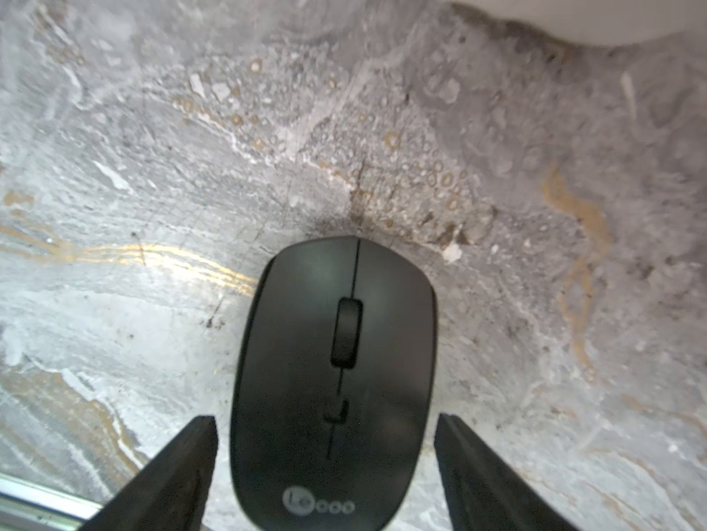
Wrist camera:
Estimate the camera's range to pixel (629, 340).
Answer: It's about 11.6 cm away.
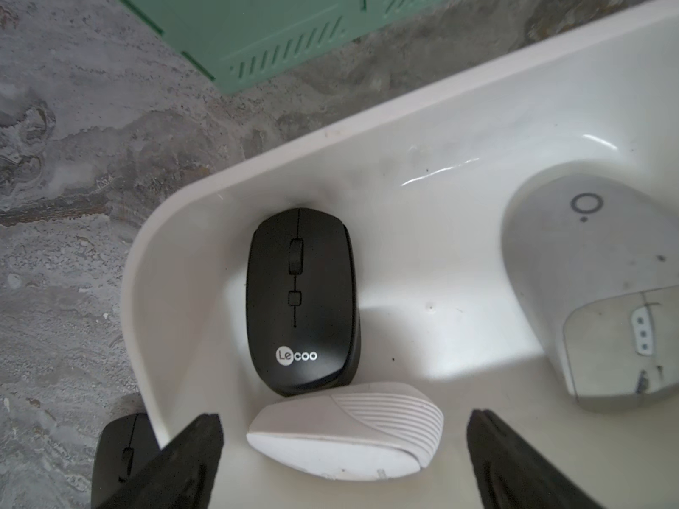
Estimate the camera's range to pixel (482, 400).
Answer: It's about 15.8 cm away.
